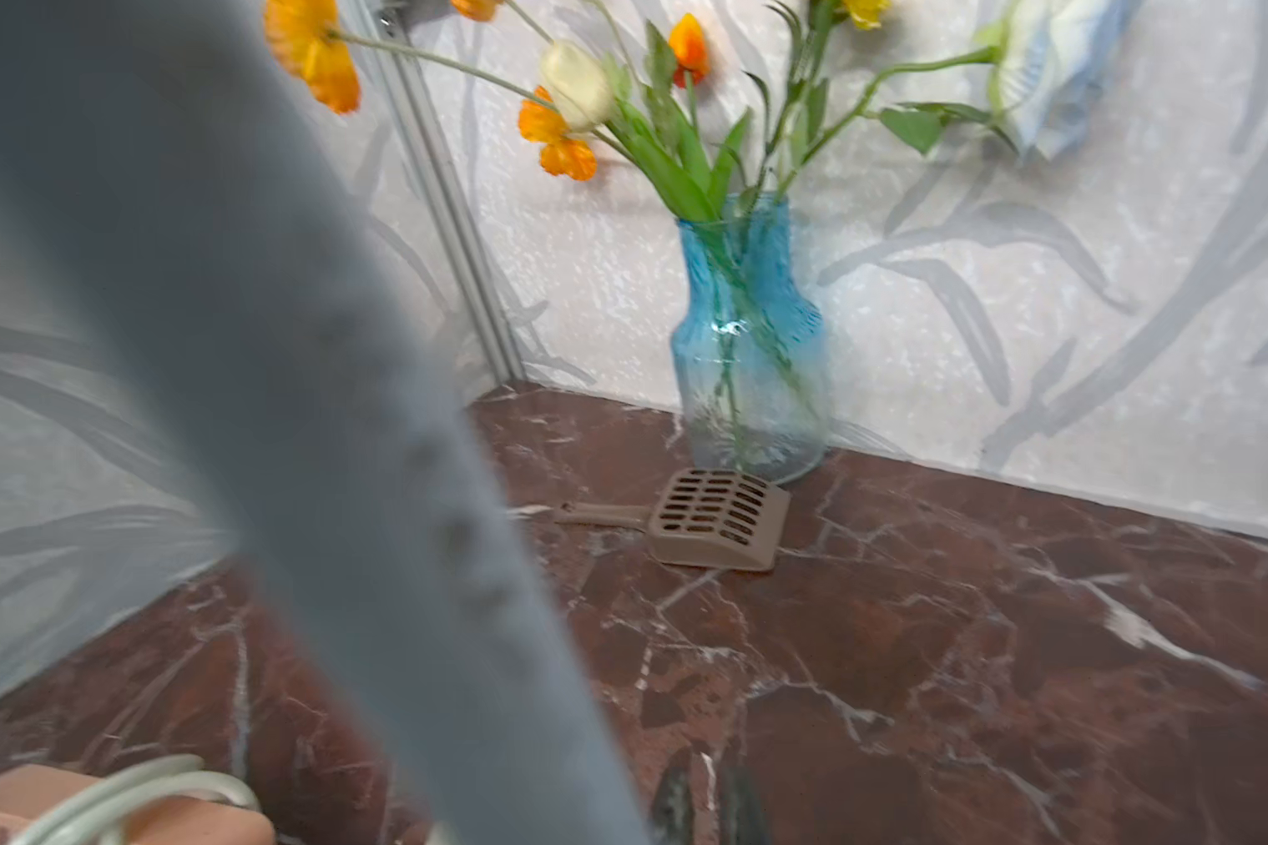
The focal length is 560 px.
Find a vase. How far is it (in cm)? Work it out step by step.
Location: (750, 332)
Edges: (671, 345), (825, 335)
Apparent size = sqrt((825 - 671)**2 + (345 - 335)**2) = 154 px
Real size ~ 11.9 cm
Depth = focal length * real size / apparent size = 560 * 11.9 / 154 = 43.3 cm
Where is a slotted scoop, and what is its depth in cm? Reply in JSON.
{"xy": [712, 523], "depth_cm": 40.6}
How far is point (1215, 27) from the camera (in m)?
0.283
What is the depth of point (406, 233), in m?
0.638
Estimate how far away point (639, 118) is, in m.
0.387
